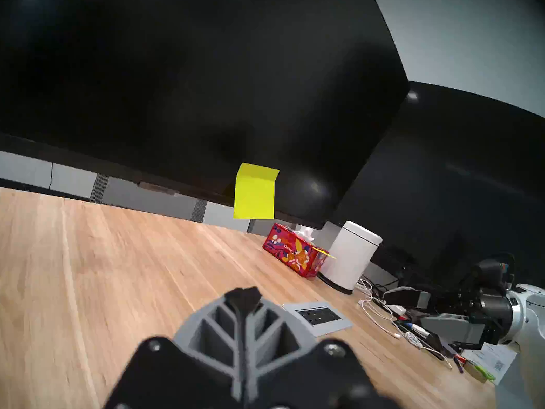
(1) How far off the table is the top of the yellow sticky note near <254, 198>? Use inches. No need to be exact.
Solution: 11
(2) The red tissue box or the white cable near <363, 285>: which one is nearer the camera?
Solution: red tissue box
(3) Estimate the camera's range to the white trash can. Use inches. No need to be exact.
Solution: 38
